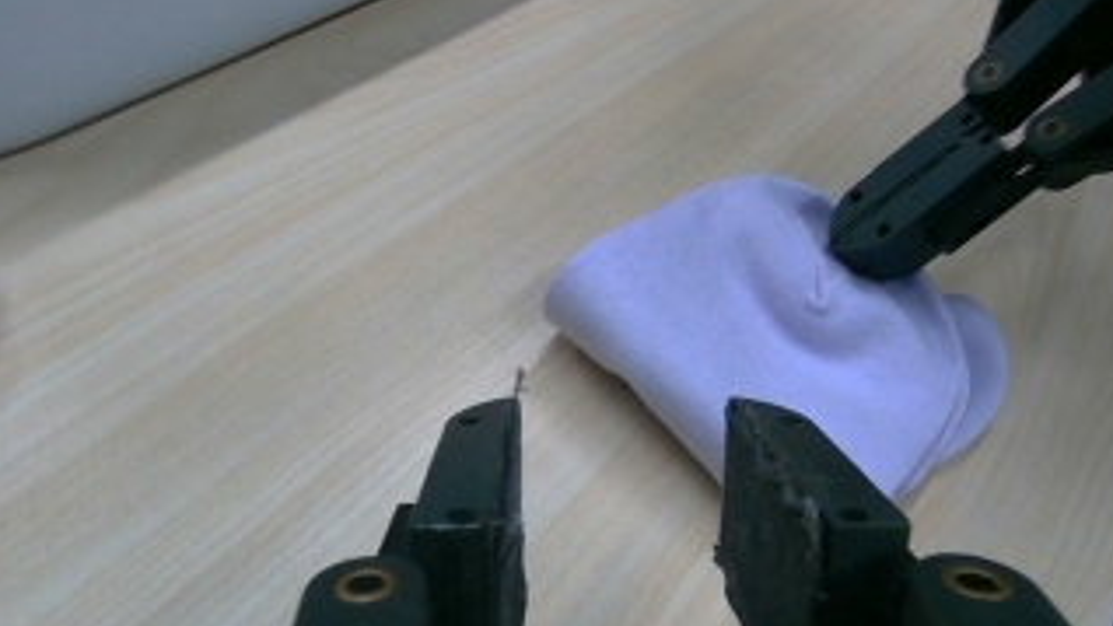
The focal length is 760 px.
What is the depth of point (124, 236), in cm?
18.3
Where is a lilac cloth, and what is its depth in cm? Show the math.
Position in the image: (708, 302)
Opposite edges: (657, 211), (928, 469)
Size in pixels = √((928 - 657)² + (469 - 211)²) = 374 px
True size ≈ 8.7 cm
Depth = focal length · true size / size in pixels = 760 · 8.7 / 374 = 17.7 cm
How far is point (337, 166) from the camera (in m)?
0.209
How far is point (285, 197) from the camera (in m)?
0.200
